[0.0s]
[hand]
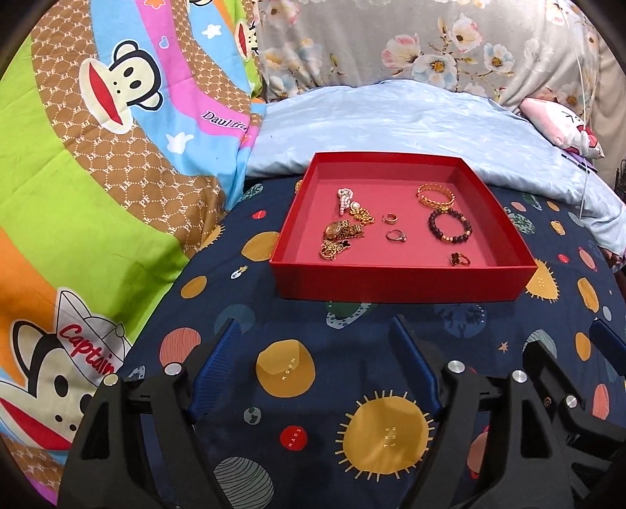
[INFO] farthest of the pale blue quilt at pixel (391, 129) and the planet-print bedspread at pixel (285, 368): The pale blue quilt.
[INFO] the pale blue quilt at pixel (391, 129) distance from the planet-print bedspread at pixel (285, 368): 49.5 centimeters.
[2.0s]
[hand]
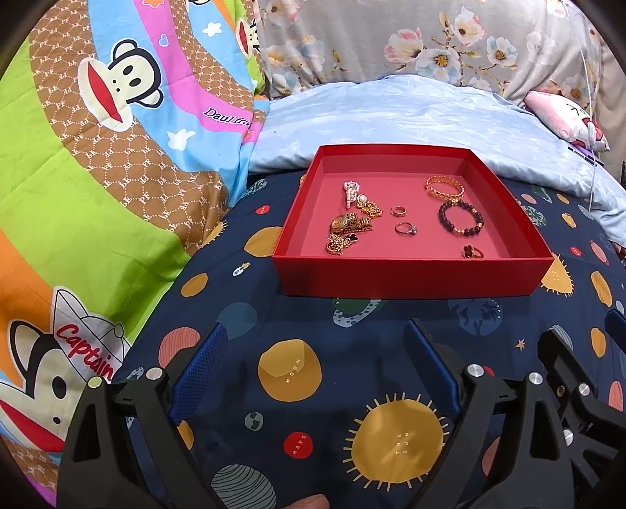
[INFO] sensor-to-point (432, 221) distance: 25.1 centimeters.
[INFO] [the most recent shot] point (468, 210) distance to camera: 25.4 centimeters.
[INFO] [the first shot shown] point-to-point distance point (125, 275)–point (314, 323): 20.5 centimeters.
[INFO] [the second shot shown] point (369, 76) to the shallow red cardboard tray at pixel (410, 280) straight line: 107.5 centimeters.
